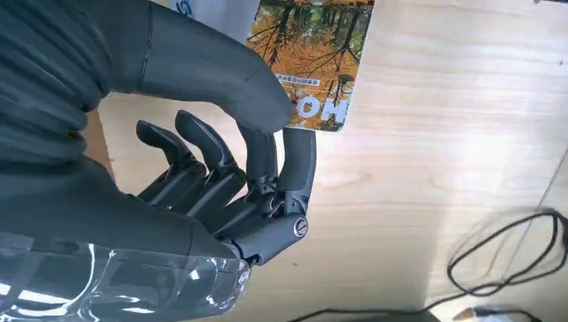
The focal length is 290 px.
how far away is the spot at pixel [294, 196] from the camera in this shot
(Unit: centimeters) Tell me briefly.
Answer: Roughly 12.1 centimetres.
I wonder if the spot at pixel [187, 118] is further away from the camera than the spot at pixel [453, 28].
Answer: No.
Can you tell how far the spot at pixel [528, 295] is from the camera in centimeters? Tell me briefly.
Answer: Close to 44.9 centimetres.
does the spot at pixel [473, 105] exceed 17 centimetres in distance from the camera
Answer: Yes.
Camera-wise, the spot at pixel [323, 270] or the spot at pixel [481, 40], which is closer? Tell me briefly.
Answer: The spot at pixel [481, 40], by the look of it.
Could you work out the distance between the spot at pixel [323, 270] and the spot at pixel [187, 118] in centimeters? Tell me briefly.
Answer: Around 28.8 centimetres, point to point.
